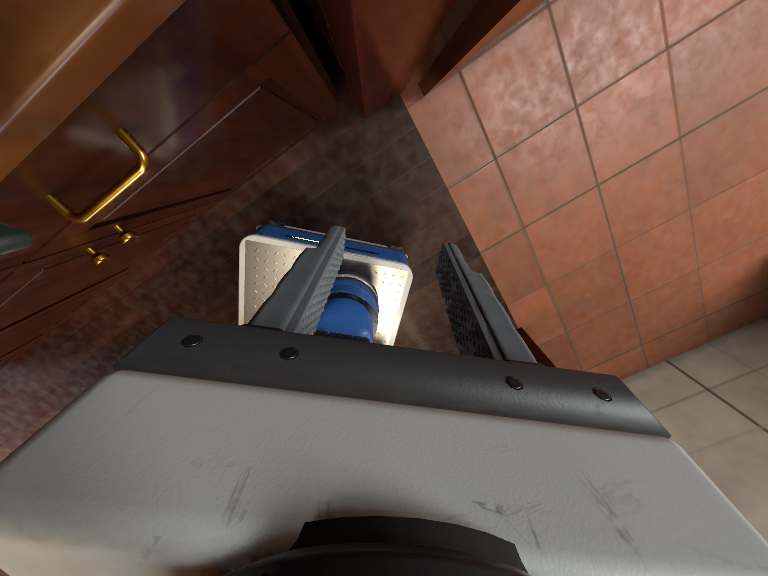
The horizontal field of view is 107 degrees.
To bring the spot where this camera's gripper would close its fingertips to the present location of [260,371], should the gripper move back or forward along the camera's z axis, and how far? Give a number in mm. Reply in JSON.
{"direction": "back", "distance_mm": 141}

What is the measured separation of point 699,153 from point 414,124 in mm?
1062

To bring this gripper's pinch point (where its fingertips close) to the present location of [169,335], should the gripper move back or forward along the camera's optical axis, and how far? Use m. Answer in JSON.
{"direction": "back", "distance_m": 0.135}

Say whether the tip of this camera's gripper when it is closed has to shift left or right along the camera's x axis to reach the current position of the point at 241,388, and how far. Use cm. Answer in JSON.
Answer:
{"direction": "left", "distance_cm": 3.6}

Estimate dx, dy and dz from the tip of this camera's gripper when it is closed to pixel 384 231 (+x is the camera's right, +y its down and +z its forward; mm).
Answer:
(-4, -195, 914)

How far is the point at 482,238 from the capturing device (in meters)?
1.15

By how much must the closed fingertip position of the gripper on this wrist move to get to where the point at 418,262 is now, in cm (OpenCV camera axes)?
(13.7, -7.9, 97.7)

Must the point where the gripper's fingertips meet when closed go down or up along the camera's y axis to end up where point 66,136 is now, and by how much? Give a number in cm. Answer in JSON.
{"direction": "up", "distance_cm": 9.6}

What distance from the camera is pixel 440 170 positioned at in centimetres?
103.4

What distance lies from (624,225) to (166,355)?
1.52 metres

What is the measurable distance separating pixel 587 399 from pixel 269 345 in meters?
0.08

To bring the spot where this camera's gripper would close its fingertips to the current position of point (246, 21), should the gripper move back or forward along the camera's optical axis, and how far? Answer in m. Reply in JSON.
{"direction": "forward", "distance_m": 0.039}

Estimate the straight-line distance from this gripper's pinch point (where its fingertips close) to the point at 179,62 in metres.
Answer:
0.24

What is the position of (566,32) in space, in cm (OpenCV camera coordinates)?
(56.2, -78.7, 87.9)

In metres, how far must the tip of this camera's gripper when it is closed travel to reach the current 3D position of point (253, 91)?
0.35

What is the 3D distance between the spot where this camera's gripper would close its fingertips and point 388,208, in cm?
91.9

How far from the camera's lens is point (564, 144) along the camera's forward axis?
101.6cm

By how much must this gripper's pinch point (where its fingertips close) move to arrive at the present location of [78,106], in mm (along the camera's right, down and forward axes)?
(-232, -108, 5)

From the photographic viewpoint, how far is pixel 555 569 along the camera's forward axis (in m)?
0.04

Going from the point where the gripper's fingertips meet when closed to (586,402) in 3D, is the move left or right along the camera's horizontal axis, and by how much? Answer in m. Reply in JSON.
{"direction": "right", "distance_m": 0.046}
